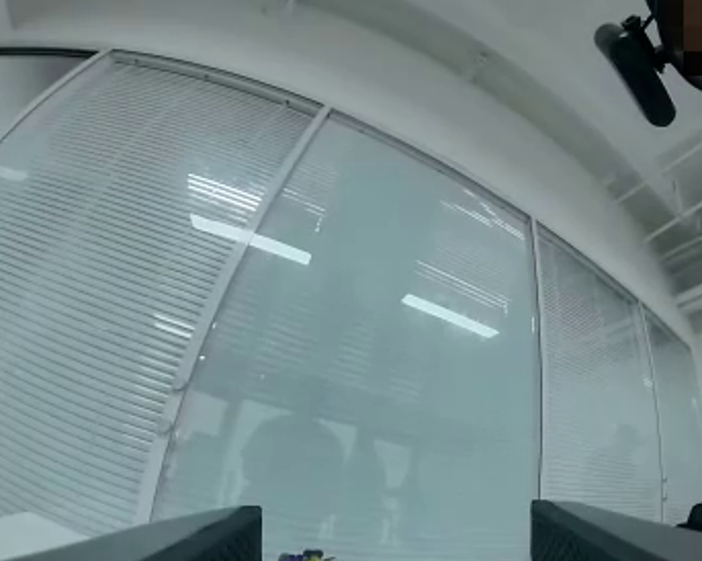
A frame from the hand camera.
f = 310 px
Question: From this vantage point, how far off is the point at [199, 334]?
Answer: Roughly 70.1 centimeters.

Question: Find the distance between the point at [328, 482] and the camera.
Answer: The depth is 61.4 centimeters.

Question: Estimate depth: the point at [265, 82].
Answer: That's 123.9 centimeters.

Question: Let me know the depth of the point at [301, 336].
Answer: I'd estimate 77.6 centimeters.

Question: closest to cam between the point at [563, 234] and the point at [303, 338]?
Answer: It looks like the point at [303, 338] is nearer.

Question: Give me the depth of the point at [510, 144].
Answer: Maybe 173.1 centimeters.

